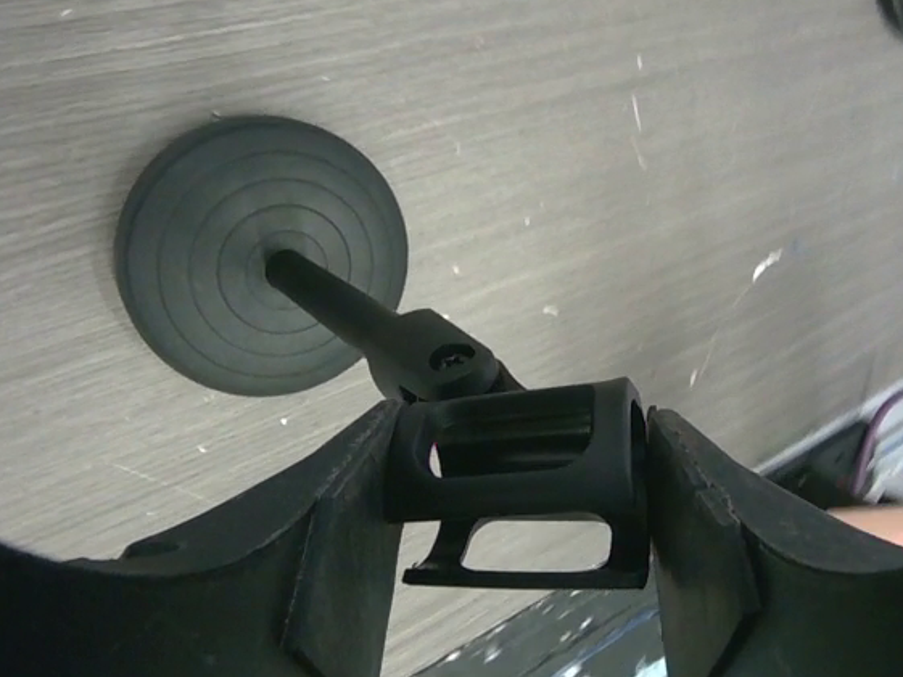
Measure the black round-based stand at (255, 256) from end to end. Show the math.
Real span ~ 11.0 cm
Endpoints: (116, 256), (406, 256)
Span in pixels = 406 - 116 = 290 px
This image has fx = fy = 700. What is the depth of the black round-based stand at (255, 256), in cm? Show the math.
Distance from the camera = focal length * real span / span in pixels = 700 * 11.0 / 290 = 26.6 cm
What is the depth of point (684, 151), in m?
0.392
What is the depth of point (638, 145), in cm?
37.3
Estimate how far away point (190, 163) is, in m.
0.249
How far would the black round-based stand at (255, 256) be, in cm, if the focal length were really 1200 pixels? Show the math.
Distance from the camera = focal length * real span / span in pixels = 1200 * 11.0 / 290 = 45.5 cm
